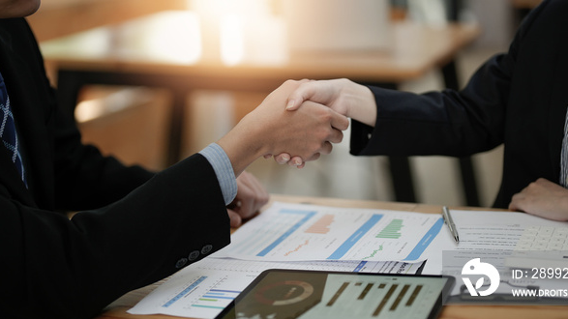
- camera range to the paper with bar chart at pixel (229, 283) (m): 1.36
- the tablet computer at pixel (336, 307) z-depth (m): 1.25
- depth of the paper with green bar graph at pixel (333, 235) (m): 1.52
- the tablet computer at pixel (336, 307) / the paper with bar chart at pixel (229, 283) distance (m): 0.17
